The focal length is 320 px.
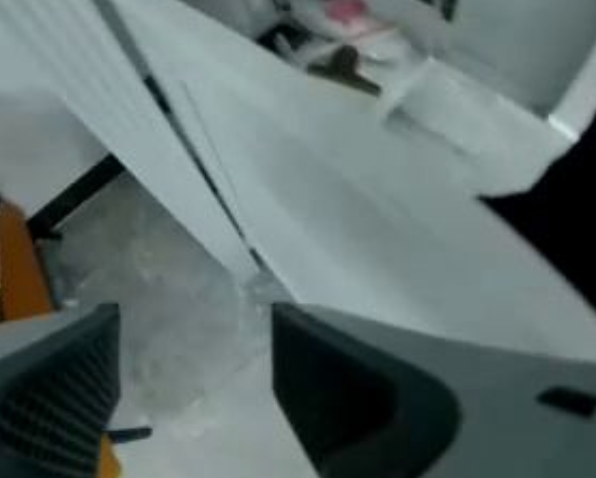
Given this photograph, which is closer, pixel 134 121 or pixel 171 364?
pixel 134 121

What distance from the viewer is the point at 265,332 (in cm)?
71.7

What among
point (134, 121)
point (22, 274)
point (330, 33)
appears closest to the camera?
point (134, 121)

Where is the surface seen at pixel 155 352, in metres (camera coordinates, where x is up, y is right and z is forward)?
(-0.271, -0.306, 0.703)

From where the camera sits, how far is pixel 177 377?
2.253 ft

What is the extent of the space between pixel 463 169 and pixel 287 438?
725 millimetres

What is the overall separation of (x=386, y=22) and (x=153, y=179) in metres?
0.642

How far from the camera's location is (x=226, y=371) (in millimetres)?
694

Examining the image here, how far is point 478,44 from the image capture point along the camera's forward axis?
0.539 meters

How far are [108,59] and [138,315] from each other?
697mm

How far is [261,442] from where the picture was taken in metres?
0.654

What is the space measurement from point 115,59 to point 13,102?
21.60 inches

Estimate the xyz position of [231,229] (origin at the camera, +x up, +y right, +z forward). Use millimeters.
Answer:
(12, -96, 472)

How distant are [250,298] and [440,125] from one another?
65.9 cm

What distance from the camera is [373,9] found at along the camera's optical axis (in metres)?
0.631

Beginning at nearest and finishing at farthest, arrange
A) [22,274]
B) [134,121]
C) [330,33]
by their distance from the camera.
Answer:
[134,121], [22,274], [330,33]

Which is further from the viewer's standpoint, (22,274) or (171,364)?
(171,364)

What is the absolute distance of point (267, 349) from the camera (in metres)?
0.707

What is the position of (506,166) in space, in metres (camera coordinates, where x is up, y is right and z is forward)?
(0.156, 0.547, 0.809)

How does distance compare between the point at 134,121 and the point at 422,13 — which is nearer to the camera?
the point at 134,121

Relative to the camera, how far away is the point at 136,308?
73.2 centimetres

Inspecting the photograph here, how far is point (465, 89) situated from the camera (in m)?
0.874

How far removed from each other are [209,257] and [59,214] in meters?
0.502
